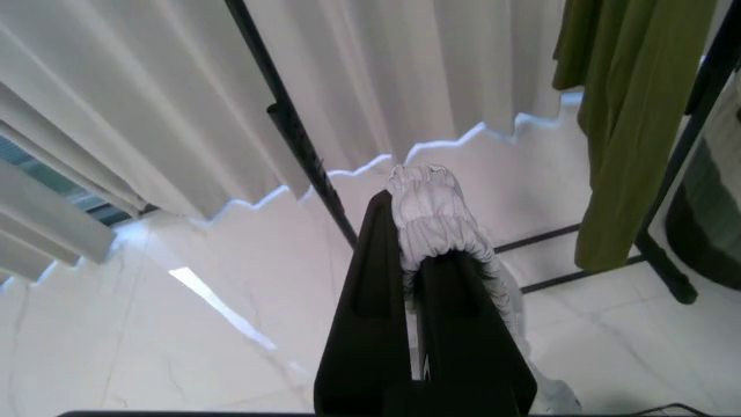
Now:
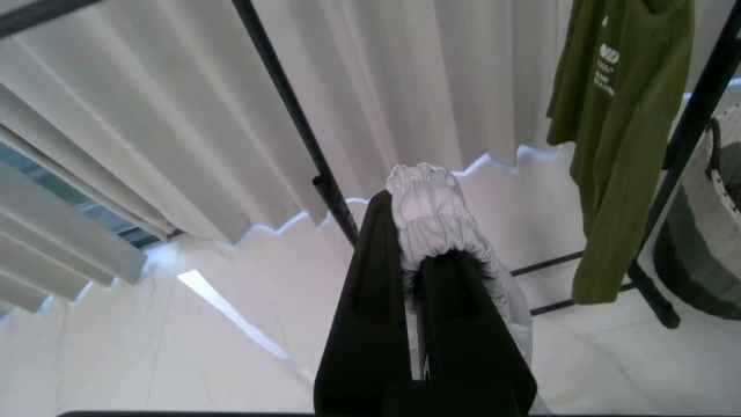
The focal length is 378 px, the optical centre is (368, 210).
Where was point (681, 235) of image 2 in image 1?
[700, 198]
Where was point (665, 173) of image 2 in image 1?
[685, 122]
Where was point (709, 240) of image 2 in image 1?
[738, 195]
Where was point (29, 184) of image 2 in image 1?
out of view
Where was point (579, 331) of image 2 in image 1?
[583, 309]
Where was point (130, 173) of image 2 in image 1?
[91, 138]
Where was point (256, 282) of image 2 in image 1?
[231, 260]
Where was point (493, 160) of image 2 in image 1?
[489, 129]
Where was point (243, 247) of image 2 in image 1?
[219, 223]
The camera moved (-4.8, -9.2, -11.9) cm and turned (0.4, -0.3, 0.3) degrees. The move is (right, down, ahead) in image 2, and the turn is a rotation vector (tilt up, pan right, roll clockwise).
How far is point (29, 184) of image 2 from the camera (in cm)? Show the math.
Match in image 1: out of view, so can't triangulate
Depth: about 134.7 cm
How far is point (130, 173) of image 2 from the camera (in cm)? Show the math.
Match in image 1: (91, 138)
Lens distortion: small
With the camera's turn undone = (91, 138) rotated by (-0.4, 0.3, -0.3) degrees = (94, 142)
Shift in x = 94 - 130 = -36 px
Pixels from centre = 94 - 368 = -274 px
Depth = (focal length * move right - pixels from centre * move ahead) / shift = (378 * (-4.8) - (-274) * (-11.9)) / (-36) = (-1814.4 - 3260.6) / (-36) = -5075 / (-36) = 141.0 cm
